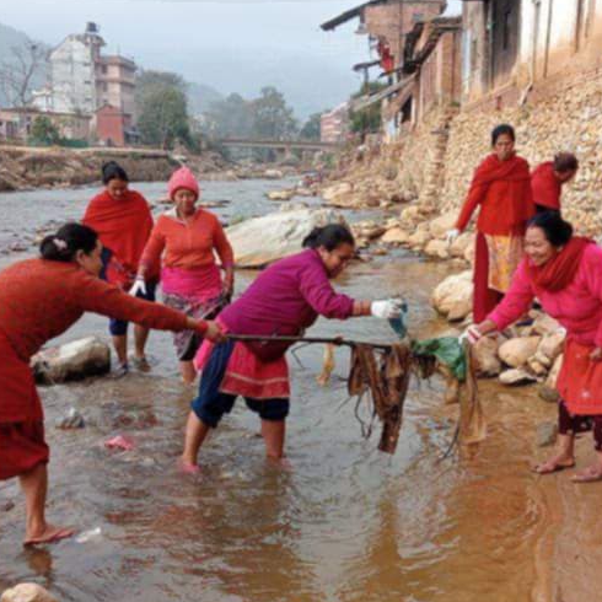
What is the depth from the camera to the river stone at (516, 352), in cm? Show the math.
Opposite edges: (497, 349), (537, 349)
Physical size across the view: about 36.2 cm
Size in the image = 537 - 497 = 40 px
Focal length: about 820 px
Depth = focal length * physical size / size in the image = 820 * 36.2 / 40 = 742.1 cm
